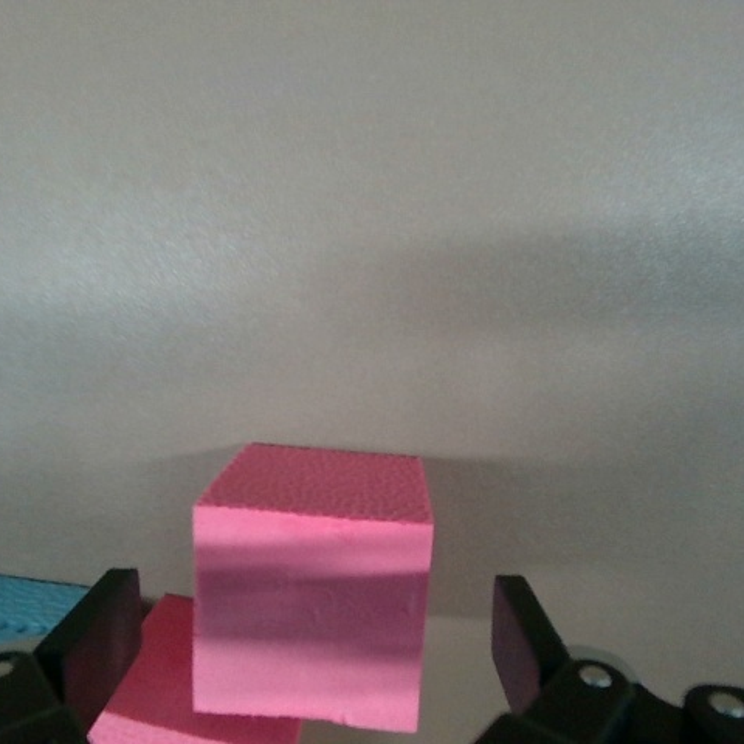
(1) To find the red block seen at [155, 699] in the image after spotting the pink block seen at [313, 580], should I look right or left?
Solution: Left.
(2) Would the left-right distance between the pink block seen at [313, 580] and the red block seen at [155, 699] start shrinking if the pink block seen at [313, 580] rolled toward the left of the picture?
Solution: Yes.
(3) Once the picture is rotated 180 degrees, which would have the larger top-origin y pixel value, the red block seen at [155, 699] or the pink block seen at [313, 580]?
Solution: The pink block.
